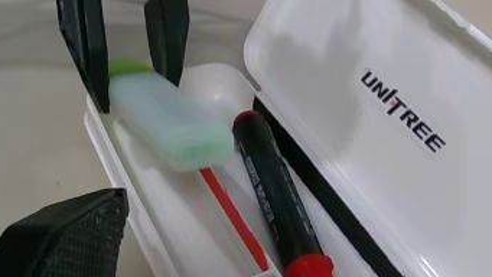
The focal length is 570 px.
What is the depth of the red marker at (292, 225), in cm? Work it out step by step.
Real span ≈ 1.7 cm
Edges: (272, 235), (307, 219)
Span in pixels = sqrt((307 - 272)^2 + (235 - 219)^2) = 38 px
Distance = focal length * real span / span in pixels = 570 * 1.7 / 38 = 25.5 cm
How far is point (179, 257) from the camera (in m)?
0.246
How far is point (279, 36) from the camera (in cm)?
32.1
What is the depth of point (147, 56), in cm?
36.0
